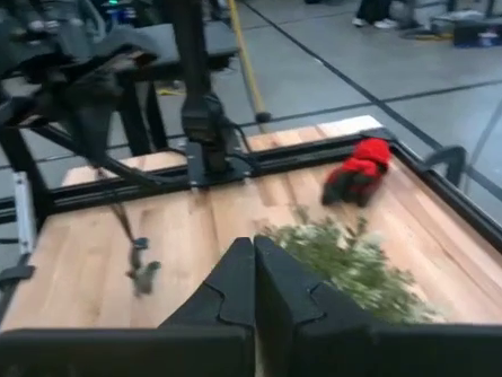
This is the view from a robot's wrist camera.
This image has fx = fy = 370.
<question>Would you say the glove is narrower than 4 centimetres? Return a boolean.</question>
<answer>False</answer>
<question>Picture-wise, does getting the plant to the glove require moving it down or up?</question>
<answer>up</answer>
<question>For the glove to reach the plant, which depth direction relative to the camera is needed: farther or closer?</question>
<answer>closer</answer>
